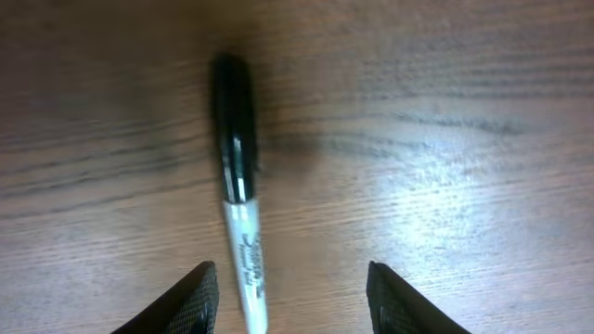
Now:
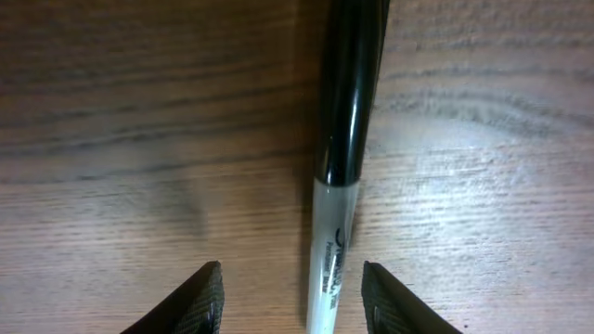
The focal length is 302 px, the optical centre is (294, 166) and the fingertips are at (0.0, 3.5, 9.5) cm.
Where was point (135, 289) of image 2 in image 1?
[104, 299]
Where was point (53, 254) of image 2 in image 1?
[34, 274]
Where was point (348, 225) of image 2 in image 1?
[253, 231]
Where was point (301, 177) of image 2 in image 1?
[220, 198]
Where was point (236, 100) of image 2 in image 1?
[163, 147]
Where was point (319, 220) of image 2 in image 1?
[234, 229]
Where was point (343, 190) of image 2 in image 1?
[244, 206]
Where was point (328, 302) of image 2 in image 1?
[254, 294]
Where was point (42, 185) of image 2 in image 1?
[23, 218]
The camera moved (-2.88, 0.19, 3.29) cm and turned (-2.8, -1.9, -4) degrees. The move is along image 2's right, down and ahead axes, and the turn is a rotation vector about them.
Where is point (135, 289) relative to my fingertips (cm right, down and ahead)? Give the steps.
Match in image 1: (104, 299)
Lens distortion: small
With the camera's turn undone = (104, 299) rotated by (2.8, 1.9, 4) degrees = (113, 267)
Disparity in x = 113 - 135 = -22 px
Pixels from centre = 113 - 294 = -181 px
Depth = (focal length * move right - pixels from centre * move ahead) / disparity = (302 * (-2.88) - (-181) * 3.29) / (-22) = (-869.76 - (-595.49)) / (-22) = -274.27 / (-22) = 12.5 cm
Right of the camera = (x - centre x) * depth / focal length = (135 - 294) * 12.5 / 302 = -6.6 cm
Down from the camera = (y - centre y) * depth / focal length = (289 - 166) * 12.5 / 302 = 5.1 cm
From the fingertips = (right, down, depth) - fingertips = (-6.6, 5.1, 12.5) - (0.0, 3.5, 9.5) = (-6.6, 1.6, 3.0) cm
Between the fingers? no
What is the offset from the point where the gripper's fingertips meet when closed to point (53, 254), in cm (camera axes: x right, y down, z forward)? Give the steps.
Match in image 1: (34, 274)
Lens distortion: small
With the camera's turn undone = (34, 274) rotated by (2.8, 1.9, 4) degrees = (48, 238)
Disparity in y = 238 - 254 = -16 px
Pixels from centre = 238 - 166 = 72 px
Depth = (focal length * move down - pixels from centre * move ahead) / disparity = (302 * 0.19 - 72 * 3.29) / (-16) = (57.38 - 236.88) / (-16) = -179.5 / (-16) = 11.2 cm
Right of the camera ≈ -9.1 cm
Down from the camera ≈ 3.3 cm
From the fingertips = (right, down, depth) - fingertips = (-9.1, 3.3, 11.2) - (0.0, 3.5, 9.5) = (-9.1, -0.2, 1.7) cm
Between the fingers? no
